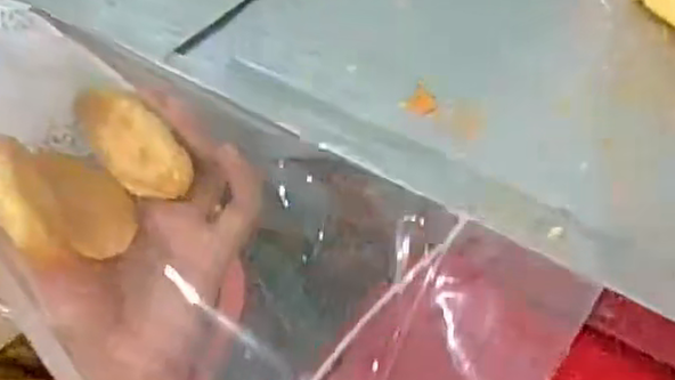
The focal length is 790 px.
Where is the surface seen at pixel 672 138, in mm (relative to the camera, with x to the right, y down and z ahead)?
(194, -30, 457)

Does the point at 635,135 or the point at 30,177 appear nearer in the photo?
the point at 30,177

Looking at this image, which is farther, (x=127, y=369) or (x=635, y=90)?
(x=635, y=90)

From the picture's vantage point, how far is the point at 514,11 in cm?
49.2

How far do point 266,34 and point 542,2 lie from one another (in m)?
0.175

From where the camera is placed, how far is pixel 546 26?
1.594 feet

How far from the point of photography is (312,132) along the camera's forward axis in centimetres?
46.4

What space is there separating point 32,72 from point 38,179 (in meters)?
0.055

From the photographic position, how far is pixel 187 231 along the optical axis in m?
0.398

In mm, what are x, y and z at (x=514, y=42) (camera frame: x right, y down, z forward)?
(111, -92, 489)

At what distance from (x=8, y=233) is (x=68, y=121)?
0.095 meters

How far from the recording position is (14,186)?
0.365 metres

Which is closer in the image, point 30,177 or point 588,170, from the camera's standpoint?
point 30,177

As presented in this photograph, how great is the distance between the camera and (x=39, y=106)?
0.405 meters

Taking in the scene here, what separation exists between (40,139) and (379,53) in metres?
0.209

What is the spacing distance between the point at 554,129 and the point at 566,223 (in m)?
0.067

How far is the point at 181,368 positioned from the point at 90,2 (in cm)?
24.8

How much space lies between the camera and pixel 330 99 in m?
0.480

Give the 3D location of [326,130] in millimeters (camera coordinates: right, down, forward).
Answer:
(-6, -36, 467)

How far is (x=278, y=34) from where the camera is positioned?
496 mm

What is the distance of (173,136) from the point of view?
396 mm
